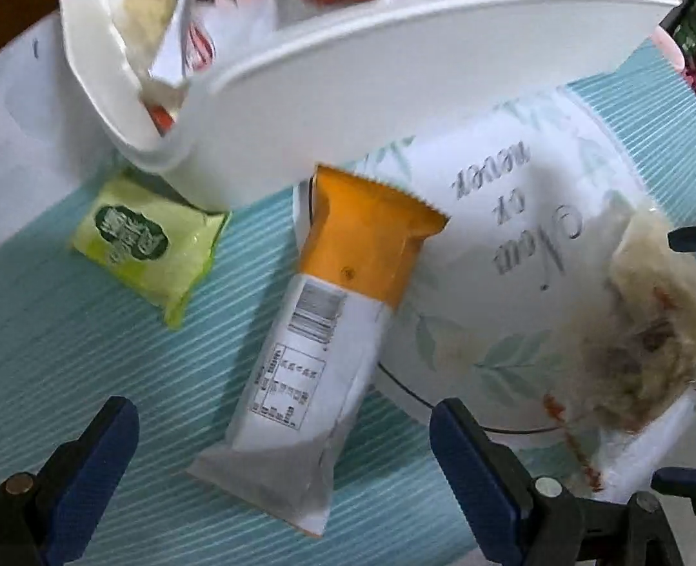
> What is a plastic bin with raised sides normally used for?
Holding and storing items
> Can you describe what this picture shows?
A wrapped bar with an orange end and a small green packet lie on a striped teal surface beside a white bin, with dark gripper fingers at the bottom of the view.
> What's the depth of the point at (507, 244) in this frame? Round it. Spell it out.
sixteen centimetres
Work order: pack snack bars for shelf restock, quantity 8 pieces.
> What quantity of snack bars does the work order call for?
The work order calls for 8 pieces.
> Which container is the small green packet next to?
The small green packet is next to the white bin.
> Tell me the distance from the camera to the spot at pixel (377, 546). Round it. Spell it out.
thirteen centimetres
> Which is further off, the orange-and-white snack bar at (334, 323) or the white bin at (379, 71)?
the orange-and-white snack bar
